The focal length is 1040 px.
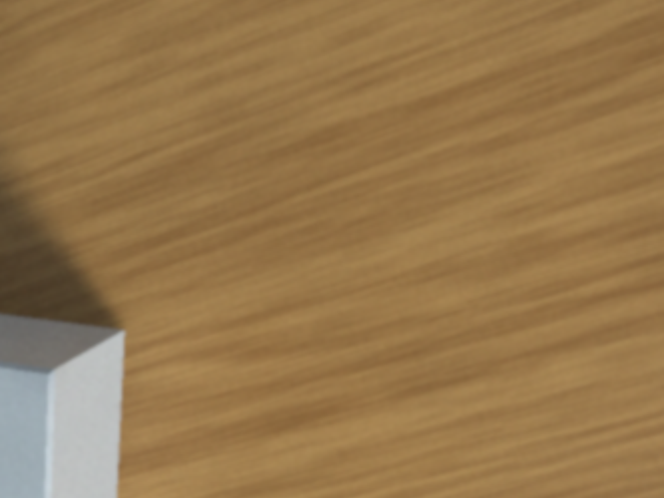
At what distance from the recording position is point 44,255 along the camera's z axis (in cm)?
20.2

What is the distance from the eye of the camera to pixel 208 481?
0.664 ft

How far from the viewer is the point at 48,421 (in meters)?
0.170

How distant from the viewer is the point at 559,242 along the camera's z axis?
186 mm

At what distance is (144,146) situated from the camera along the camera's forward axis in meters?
0.196

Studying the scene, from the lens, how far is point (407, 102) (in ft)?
0.614

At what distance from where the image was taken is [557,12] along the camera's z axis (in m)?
0.181

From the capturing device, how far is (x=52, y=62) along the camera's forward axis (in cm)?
19.7

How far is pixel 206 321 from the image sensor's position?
198mm
